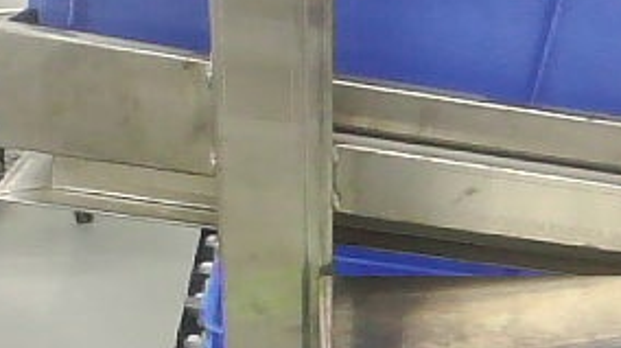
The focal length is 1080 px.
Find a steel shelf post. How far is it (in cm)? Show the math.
Location: (272, 156)
Endpoints: (217, 153), (333, 153)
Size in pixels = 333 − 217 = 116 px
Physical size ≈ 6.4 cm
Distance = focal length × physical size ÷ size in pixels = 1080 × 6.4 ÷ 116 = 59.6 cm
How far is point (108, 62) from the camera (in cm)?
63.1
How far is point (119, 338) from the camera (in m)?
2.377
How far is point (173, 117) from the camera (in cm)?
64.1
